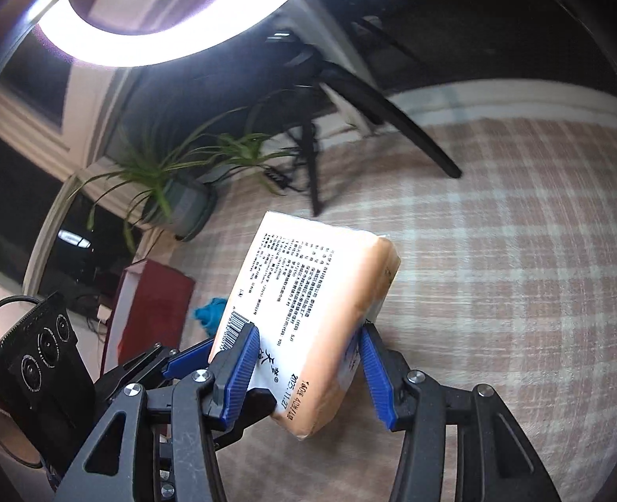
### Quick one: the point at (331,109) or the point at (265,412), which is farther out from the camera?
The point at (331,109)

### What's the camera's distance to the potted plant at (176,189)? Round it.
16 inches

### How far back from the lens is the red box at (152,307)? Round it.
12 inches

### Who is nearer to the camera, the point at (370,96) or the point at (264,440)?
The point at (370,96)

